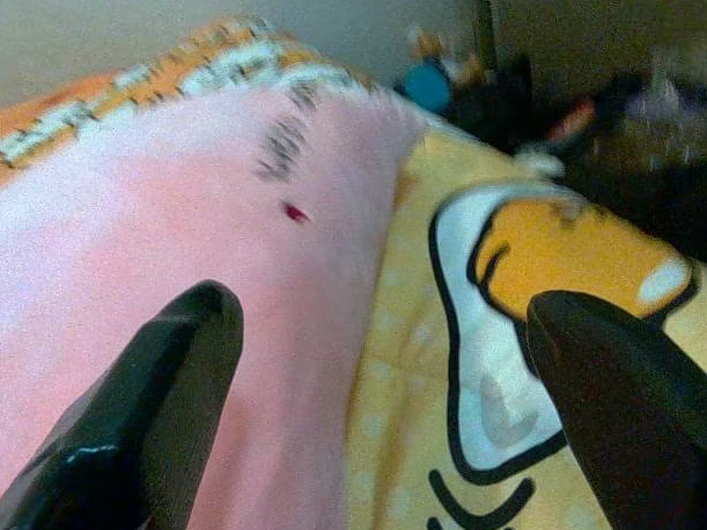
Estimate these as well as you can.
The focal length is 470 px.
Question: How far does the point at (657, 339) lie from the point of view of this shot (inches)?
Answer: Estimated at 3.0 inches.

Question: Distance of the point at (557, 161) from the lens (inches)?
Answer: 32.5 inches from the camera.

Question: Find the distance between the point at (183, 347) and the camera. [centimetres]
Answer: Around 7.4 centimetres.

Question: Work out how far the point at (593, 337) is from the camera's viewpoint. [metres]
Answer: 0.081 metres, roughly.

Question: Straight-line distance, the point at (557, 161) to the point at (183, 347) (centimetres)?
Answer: Roughly 86.6 centimetres.

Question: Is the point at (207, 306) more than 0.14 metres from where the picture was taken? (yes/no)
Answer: no

